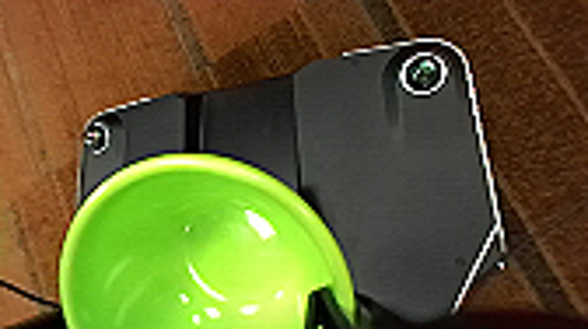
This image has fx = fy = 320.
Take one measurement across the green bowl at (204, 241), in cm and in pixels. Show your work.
Actual size ≈ 11.3 cm
Edges: (68, 241), (334, 241)
Apparent size = 334 - 68 = 266 px
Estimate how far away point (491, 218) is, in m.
0.35
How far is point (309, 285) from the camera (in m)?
0.15
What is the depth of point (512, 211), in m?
0.61
